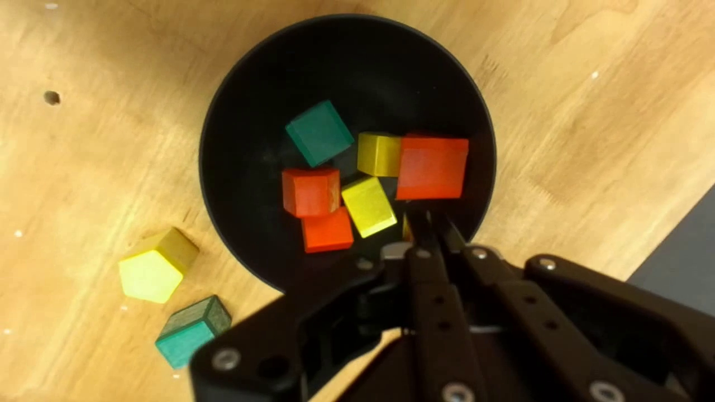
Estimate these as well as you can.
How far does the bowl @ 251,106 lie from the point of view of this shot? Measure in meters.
0.251 m.
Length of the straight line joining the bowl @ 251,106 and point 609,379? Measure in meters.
0.229 m.
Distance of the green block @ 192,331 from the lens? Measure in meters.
0.288 m.
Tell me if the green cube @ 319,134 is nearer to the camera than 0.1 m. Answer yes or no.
No.
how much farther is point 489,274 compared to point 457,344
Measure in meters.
0.033 m.
